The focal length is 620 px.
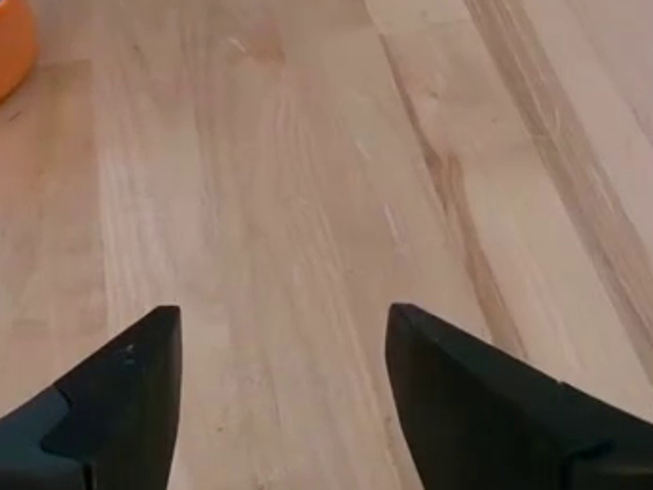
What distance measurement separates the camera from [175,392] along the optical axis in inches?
3.78

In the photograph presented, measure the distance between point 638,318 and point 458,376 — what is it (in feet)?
0.61

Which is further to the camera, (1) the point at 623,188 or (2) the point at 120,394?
(1) the point at 623,188

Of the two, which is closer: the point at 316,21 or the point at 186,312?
the point at 186,312

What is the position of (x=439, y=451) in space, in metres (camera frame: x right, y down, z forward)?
(0.015, 0.029, 0.090)

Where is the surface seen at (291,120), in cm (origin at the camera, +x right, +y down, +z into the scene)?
(-1.7, -5.6, 27.5)

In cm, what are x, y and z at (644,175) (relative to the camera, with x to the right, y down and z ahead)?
(12.8, -2.8, 27.2)

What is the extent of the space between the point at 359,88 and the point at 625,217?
12.1cm

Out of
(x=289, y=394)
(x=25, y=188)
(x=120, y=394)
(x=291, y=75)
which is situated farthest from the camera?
(x=291, y=75)

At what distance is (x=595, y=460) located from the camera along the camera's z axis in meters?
0.06

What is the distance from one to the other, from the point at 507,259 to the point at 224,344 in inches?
4.47

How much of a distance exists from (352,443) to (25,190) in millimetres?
170

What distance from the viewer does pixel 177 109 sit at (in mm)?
275

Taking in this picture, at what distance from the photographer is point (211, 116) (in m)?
0.27

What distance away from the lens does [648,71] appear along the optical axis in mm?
299

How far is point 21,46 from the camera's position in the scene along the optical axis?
0.853 feet

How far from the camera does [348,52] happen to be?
0.30m

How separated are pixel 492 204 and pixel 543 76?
2.94 inches

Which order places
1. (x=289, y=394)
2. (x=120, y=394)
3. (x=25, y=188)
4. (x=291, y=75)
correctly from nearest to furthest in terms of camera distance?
1. (x=120, y=394)
2. (x=289, y=394)
3. (x=25, y=188)
4. (x=291, y=75)

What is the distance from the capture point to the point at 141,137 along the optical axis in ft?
0.88

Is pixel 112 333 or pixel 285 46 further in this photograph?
pixel 285 46

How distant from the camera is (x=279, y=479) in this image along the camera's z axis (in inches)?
8.12

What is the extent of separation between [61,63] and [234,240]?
0.13 metres
